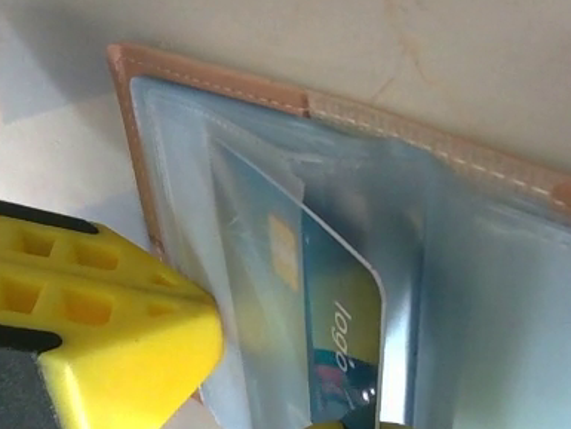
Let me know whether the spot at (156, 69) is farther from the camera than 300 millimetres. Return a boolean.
false
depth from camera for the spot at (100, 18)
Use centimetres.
13.9 centimetres
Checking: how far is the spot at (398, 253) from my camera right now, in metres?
0.085 metres
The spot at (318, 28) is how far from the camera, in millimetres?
88 millimetres
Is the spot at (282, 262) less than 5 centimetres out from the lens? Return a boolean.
false
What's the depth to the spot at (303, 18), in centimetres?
9.0 centimetres
